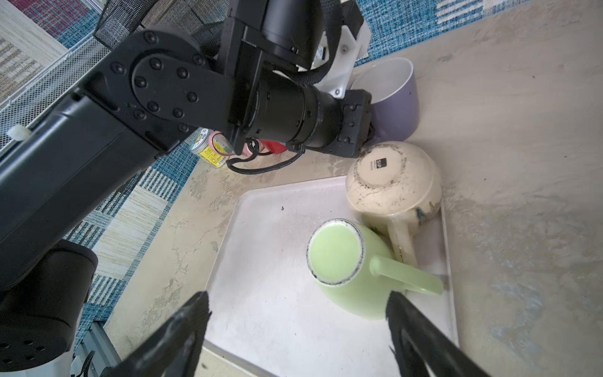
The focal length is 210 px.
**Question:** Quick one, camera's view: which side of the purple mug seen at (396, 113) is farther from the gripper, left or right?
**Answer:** Right.

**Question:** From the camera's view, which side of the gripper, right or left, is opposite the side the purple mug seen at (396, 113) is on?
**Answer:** Left.

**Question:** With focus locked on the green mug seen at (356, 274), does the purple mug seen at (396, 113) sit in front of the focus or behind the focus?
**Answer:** Behind the focus.

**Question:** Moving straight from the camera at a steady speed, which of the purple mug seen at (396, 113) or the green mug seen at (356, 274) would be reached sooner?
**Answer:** The green mug.

